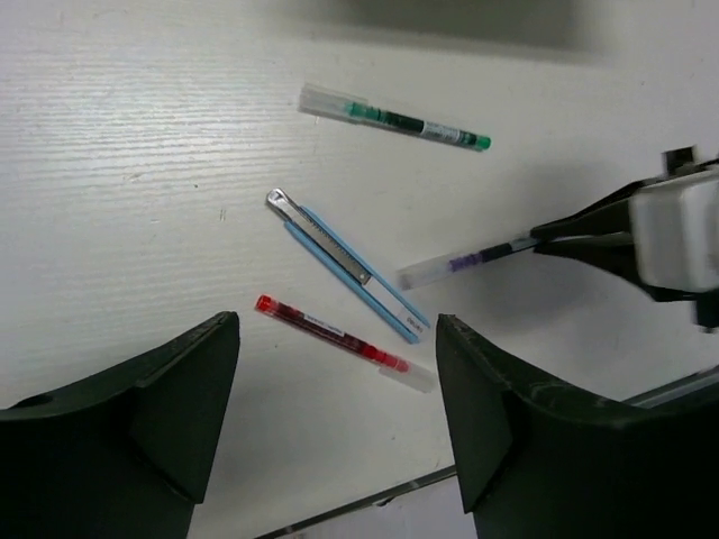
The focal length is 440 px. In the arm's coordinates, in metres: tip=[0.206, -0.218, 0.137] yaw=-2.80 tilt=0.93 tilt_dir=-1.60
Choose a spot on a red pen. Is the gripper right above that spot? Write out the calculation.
Red pen: pixel (344, 341)
Going straight down, the gripper lands at: (249, 293)
Offset right in the image ≈ 0.059 m
Offset up in the image ≈ -0.032 m
Image right, in the arm's axes = (cos(yaw), sin(yaw)) = (cos(-2.80), sin(-2.80)) = (-0.942, -0.335)
Image up, in the arm's axes = (-sin(yaw), cos(yaw)) = (0.335, -0.942)
Move = offset right × image right + offset up × image up = 0.059 × (-0.942, -0.335) + (-0.032) × (0.335, -0.942) = (-0.066, 0.010) m
New position = tip + move = (0.206, -0.218) + (-0.066, 0.010) = (0.140, -0.208) m
Distance to move = √((-0.066)² + 0.010²) = 0.067 m
Lined up (within 0.02 m)? 0.067 ≥ 0.02, so no
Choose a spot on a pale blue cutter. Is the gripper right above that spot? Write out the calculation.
Pale blue cutter: pixel (352, 265)
Going straight down, the gripper lands at: (249, 293)
Offset right in the image ≈ 0.063 m
Offset up in the image ≈ 0.017 m
Image right, in the arm's axes = (cos(yaw), sin(yaw)) = (cos(-2.80), sin(-2.80)) = (-0.942, -0.335)
Image up, in the arm's axes = (-sin(yaw), cos(yaw)) = (0.335, -0.942)
Move = offset right × image right + offset up × image up = 0.063 × (-0.942, -0.335) + 0.017 × (0.335, -0.942) = (-0.054, -0.037) m
New position = tip + move = (0.206, -0.218) + (-0.054, -0.037) = (0.152, -0.255) m
Distance to move = √((-0.054)² + (-0.037)²) = 0.065 m
Lined up (within 0.02 m)? 0.065 ≥ 0.02, so no
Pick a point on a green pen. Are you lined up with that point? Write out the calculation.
Green pen: pixel (396, 118)
Going straight down, the gripper lands at: (249, 293)
Offset right in the image ≈ 0.092 m
Offset up in the image ≈ 0.113 m
Image right, in the arm's axes = (cos(yaw), sin(yaw)) = (cos(-2.80), sin(-2.80)) = (-0.942, -0.335)
Image up, in the arm's axes = (-sin(yaw), cos(yaw)) = (0.335, -0.942)
Move = offset right × image right + offset up × image up = 0.092 × (-0.942, -0.335) + 0.113 × (0.335, -0.942) = (-0.049, -0.137) m
New position = tip + move = (0.206, -0.218) + (-0.049, -0.137) = (0.157, -0.355) m
Distance to move = √((-0.049)² + (-0.137)²) = 0.145 m
Lined up (within 0.02 m)? 0.145 ≥ 0.02, so no
